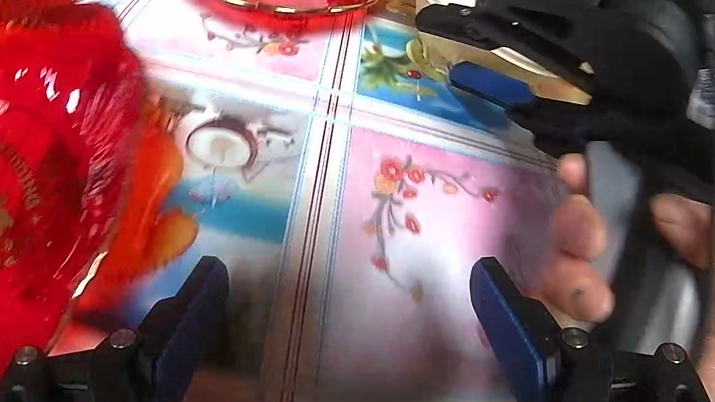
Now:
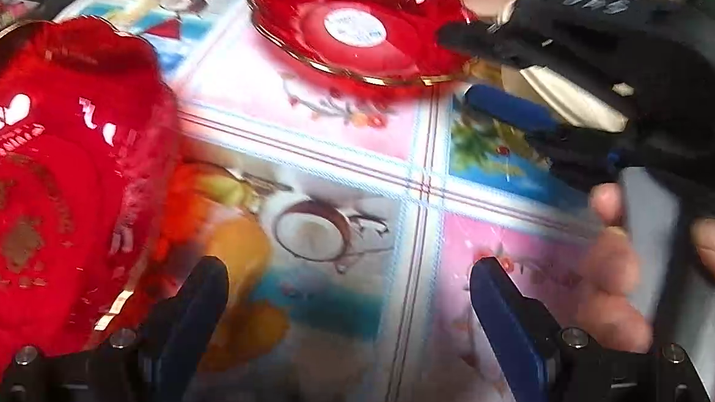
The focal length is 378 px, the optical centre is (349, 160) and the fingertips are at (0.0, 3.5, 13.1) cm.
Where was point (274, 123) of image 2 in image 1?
[192, 56]
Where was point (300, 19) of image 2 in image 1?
out of view
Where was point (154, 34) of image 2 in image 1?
out of view
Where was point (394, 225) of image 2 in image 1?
[301, 136]
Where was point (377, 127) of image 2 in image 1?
[288, 54]
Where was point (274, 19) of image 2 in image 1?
out of view
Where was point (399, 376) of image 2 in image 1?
[308, 276]
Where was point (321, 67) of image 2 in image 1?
[238, 6]
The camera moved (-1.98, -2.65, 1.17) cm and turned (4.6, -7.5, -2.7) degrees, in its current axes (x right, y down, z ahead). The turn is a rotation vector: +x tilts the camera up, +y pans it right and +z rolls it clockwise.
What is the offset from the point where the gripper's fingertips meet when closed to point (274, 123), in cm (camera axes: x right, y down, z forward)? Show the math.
Same point in image 1: (192, 56)
Lens distortion: too large to triangulate
Depth by eye ≈ 19.3 cm
Right of the camera = (x − centre x) × depth / focal length = (274 − 349) × 19.3 / 378 = -3.8 cm
Down from the camera = (y − centre y) × depth / focal length = (123 − 160) × 19.3 / 378 = -1.9 cm
From the fingertips = (right, down, depth) − fingertips = (-3.8, -1.9, 19.3) − (0.0, 3.5, 13.1) = (-3.8, -5.4, 6.2) cm
Between the fingers? no
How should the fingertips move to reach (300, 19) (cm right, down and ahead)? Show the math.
Same point in image 1: out of view, so can't triangulate
Depth by eye ≈ 23.6 cm
Right of the camera ≈ -3.3 cm
Down from the camera ≈ -9.4 cm
From the fingertips = (right, down, depth) − fingertips = (-3.3, -9.4, 23.6) − (0.0, 3.5, 13.1) = (-3.3, -12.9, 10.5) cm
Between the fingers? no
